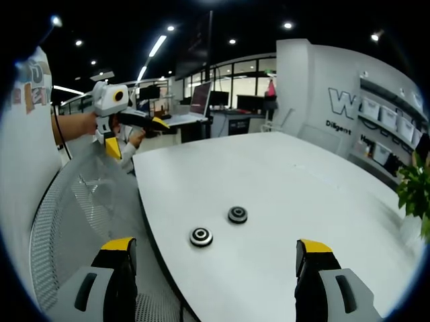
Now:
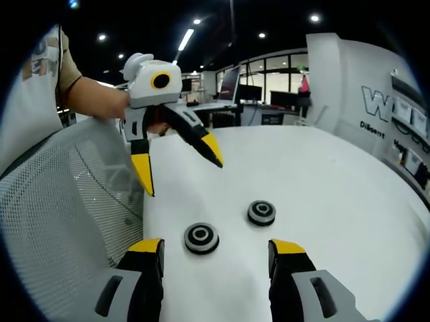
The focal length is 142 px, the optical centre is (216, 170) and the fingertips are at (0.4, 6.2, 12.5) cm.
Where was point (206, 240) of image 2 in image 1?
[205, 237]
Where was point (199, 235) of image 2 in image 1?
[200, 234]
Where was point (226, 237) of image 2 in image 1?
[216, 234]
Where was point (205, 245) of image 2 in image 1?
[204, 241]
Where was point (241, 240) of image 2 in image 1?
[227, 235]
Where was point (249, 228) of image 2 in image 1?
[230, 225]
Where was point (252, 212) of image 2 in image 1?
[231, 215]
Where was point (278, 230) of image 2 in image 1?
[250, 225]
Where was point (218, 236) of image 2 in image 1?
[212, 234]
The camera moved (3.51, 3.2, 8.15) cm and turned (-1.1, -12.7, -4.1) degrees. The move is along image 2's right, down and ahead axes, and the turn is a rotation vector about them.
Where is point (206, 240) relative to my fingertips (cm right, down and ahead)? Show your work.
Same point in image 1: (205, 237)
Lens distortion: too large to triangulate
Depth by eye: about 15.5 cm
Right of the camera: about -1.2 cm
Down from the camera: about 8.4 cm
From the fingertips = (right, down, depth) - fingertips = (-1.2, 8.4, 15.5) - (0.4, 6.2, 12.5) = (-1.6, 2.2, 3.0) cm
Between the fingers? no
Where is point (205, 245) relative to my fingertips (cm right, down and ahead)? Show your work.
Same point in image 1: (204, 241)
Lens distortion: too large to triangulate
Depth by eye: about 14.9 cm
Right of the camera: about -1.2 cm
Down from the camera: about 8.8 cm
From the fingertips = (right, down, depth) - fingertips = (-1.2, 8.8, 14.9) - (0.4, 6.2, 12.5) = (-1.6, 2.6, 2.4) cm
Between the fingers? no
